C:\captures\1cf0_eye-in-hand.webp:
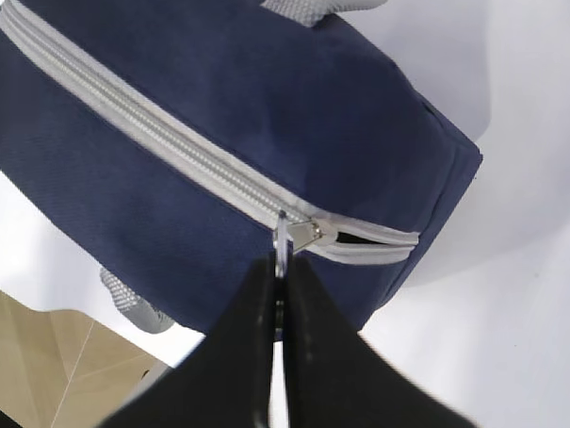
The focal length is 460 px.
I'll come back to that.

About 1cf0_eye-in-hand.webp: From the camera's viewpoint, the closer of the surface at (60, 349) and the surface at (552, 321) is the surface at (552, 321).
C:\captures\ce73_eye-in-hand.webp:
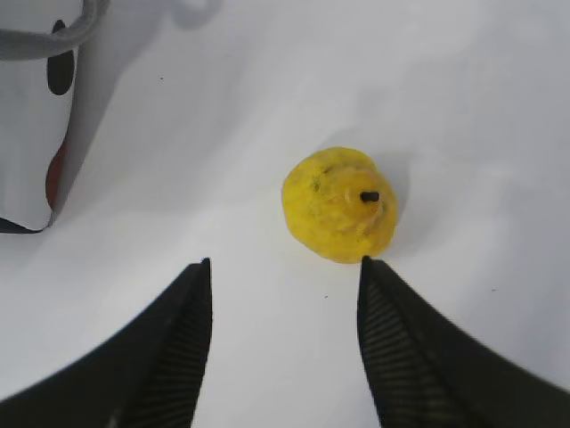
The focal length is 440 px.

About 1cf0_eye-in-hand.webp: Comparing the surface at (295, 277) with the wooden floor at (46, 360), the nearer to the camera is the surface at (295, 277).
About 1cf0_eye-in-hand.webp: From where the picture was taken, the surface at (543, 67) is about 33.3 cm away.
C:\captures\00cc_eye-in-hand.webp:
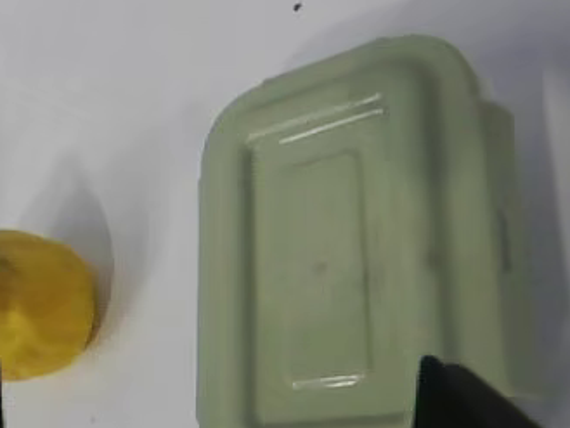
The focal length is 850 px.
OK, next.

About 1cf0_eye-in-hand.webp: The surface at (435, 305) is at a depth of 35.3 cm.
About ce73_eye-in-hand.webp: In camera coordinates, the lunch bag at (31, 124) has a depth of 28.0 cm.
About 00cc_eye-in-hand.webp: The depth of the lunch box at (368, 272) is 25.3 cm.
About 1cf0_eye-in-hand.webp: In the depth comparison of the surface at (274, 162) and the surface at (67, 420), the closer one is the surface at (274, 162).
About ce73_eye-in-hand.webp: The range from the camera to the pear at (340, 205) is 26.0 cm.
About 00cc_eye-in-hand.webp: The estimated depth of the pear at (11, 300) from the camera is 34.5 cm.
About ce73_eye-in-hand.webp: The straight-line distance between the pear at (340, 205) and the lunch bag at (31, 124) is 20.2 cm.
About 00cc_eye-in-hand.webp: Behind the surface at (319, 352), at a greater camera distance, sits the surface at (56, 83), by 20.1 cm.
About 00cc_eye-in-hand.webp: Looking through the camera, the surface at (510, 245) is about 24.4 cm away.
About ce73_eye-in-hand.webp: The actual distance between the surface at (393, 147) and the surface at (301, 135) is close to 7.3 cm.
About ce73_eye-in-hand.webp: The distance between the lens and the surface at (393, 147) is 34.4 cm.
